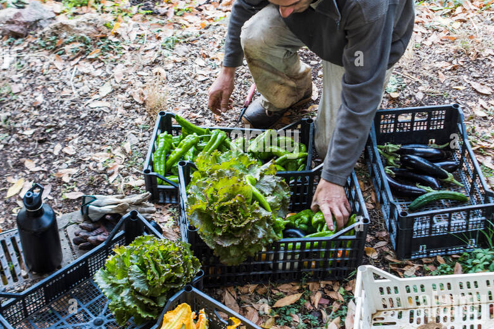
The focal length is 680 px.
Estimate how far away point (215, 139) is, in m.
4.617
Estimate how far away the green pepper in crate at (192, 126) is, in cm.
479.3
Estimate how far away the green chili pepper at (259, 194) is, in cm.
389.3
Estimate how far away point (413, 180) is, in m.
4.742
